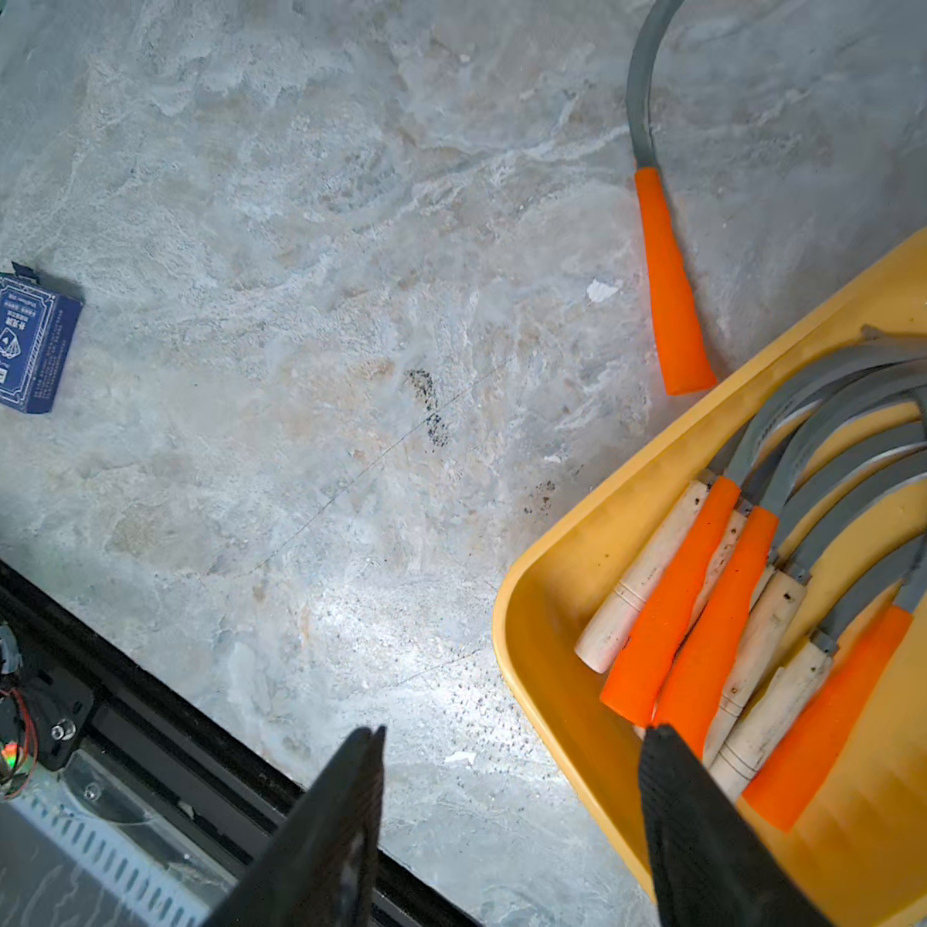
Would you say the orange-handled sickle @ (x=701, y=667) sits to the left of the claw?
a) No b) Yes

a

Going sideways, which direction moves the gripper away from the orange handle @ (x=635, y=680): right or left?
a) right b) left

b

